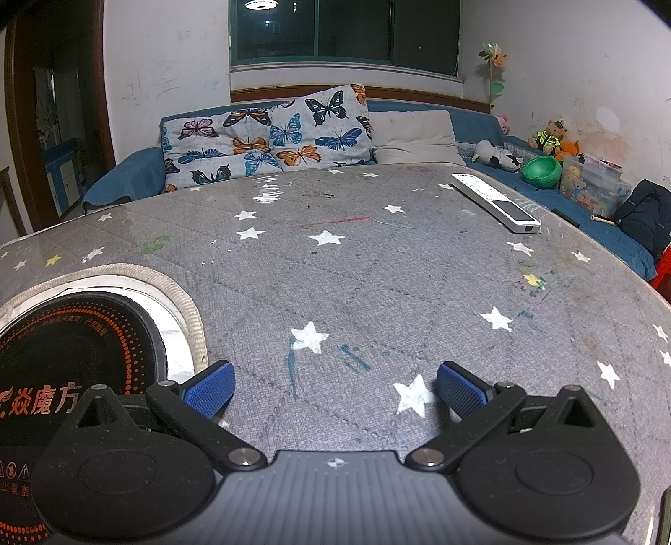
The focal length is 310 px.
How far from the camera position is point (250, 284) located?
0.715 ft

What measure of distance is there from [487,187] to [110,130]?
203.6 centimetres

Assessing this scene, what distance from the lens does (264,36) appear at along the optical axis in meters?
1.803

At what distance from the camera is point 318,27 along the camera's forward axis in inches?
73.55

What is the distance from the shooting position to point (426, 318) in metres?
0.191

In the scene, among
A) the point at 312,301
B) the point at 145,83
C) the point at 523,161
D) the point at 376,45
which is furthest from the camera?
the point at 376,45

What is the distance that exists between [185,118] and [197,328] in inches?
64.71

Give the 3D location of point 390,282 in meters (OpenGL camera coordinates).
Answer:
(0.039, 0.006, -0.221)

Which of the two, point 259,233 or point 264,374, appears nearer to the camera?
point 264,374

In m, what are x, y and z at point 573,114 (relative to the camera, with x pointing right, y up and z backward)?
(1.568, 1.165, -1.346)

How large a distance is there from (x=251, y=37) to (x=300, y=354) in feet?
8.748

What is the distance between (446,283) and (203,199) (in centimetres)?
30.7

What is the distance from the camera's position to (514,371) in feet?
0.508

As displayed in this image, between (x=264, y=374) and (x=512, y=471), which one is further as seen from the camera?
(x=264, y=374)

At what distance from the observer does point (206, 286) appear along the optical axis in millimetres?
215

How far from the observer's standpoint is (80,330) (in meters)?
0.177

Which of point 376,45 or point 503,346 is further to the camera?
point 376,45

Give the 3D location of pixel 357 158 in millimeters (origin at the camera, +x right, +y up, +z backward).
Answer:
(121, 732, -1610)

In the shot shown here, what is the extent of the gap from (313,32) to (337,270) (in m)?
2.668

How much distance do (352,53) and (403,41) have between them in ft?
1.633

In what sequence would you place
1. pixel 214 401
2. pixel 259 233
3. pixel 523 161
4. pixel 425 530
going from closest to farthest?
pixel 425 530, pixel 214 401, pixel 259 233, pixel 523 161

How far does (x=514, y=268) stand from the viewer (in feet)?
0.797

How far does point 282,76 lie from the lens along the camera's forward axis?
1.956 meters
